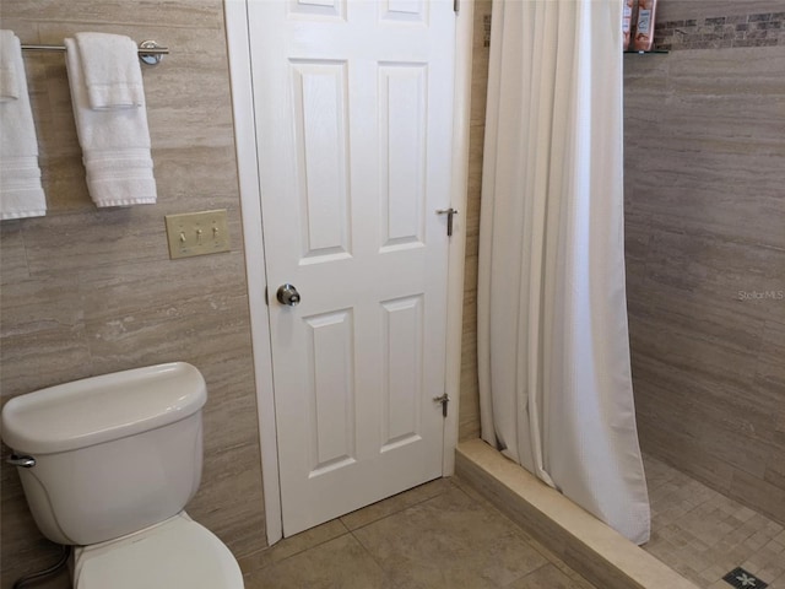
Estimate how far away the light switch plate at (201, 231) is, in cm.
164.0
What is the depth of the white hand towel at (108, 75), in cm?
133.4
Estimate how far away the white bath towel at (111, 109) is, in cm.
139.1
